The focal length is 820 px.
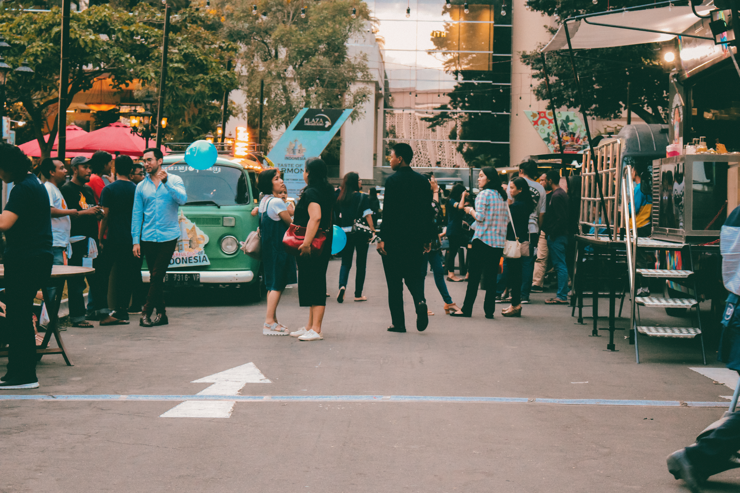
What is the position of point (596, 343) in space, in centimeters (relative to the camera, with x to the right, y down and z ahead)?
(237, 102, 861)

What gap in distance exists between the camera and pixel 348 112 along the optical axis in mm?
19797

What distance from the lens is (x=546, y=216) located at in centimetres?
1259

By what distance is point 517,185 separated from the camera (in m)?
11.4

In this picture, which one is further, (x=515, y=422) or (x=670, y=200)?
(x=670, y=200)

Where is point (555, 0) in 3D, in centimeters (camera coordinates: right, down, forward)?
(582, -772, 2577)

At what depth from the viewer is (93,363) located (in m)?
7.23

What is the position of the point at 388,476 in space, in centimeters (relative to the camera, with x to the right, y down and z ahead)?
(10, 117, 420)

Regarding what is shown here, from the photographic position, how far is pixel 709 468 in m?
3.97

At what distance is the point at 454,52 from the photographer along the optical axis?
171ft

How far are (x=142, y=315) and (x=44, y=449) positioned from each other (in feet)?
16.6

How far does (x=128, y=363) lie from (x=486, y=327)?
429 centimetres

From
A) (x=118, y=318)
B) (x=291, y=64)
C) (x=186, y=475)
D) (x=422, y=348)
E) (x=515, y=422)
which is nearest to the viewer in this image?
(x=186, y=475)

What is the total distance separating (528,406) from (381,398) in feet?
3.42

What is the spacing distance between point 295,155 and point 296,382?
1301cm

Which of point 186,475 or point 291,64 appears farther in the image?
point 291,64

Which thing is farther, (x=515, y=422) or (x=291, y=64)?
(x=291, y=64)

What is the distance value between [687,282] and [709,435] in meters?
4.20

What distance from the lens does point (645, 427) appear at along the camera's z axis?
521cm

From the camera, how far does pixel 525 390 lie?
6.31 metres

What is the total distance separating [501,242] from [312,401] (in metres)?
5.10

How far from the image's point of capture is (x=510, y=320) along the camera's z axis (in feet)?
34.0

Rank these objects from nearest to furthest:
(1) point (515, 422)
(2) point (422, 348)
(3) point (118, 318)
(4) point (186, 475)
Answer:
(4) point (186, 475) < (1) point (515, 422) < (2) point (422, 348) < (3) point (118, 318)
